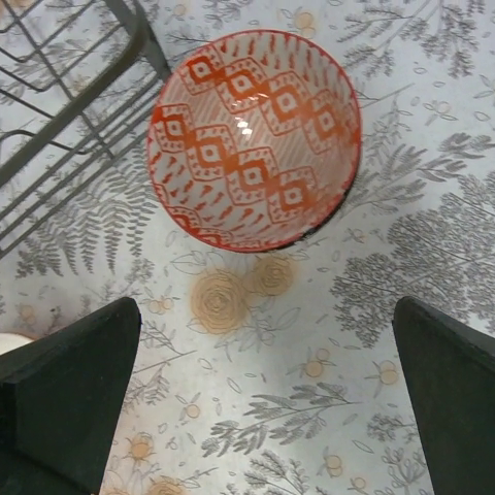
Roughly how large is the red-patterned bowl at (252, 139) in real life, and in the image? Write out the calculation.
Actual size: about 11.8 cm
Opposite edges: (254, 30), (254, 252)
Size in pixels = 252 - 30 = 222 px
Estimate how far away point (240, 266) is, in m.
0.306
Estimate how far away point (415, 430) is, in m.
0.277
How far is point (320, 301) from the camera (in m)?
0.294
